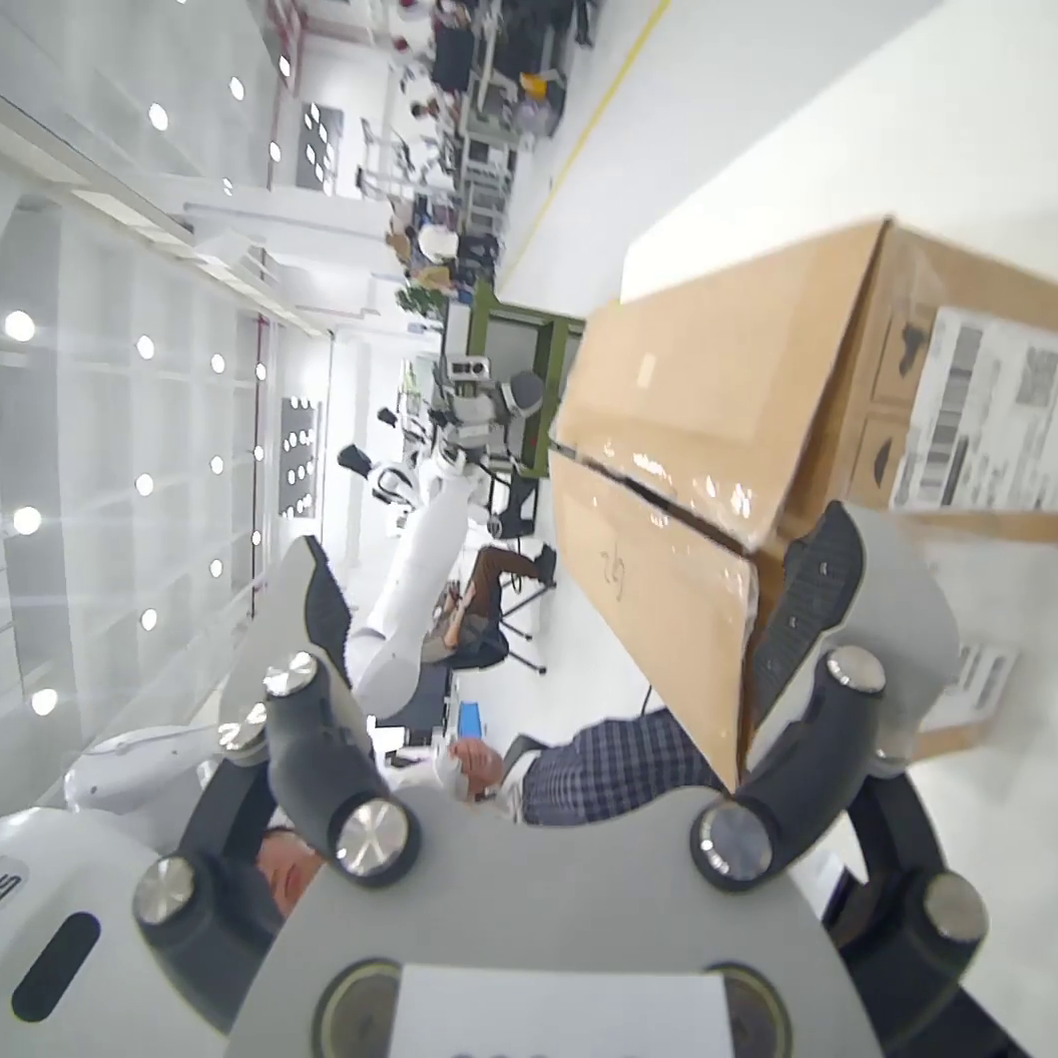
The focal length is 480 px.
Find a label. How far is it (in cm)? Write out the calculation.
Position in the image: (1013, 423)
Endpoints: (984, 512), (1030, 326)
Size in pixels = √((1030 - 984)² + (512 - 326)²) = 192 px
Real size ≈ 7.5 cm
Depth = focal length · real size / size in pixels = 480 · 7.5 / 192 = 18.8 cm
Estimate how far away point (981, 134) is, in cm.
25.2
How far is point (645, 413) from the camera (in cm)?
29.1
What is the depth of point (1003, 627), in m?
0.221
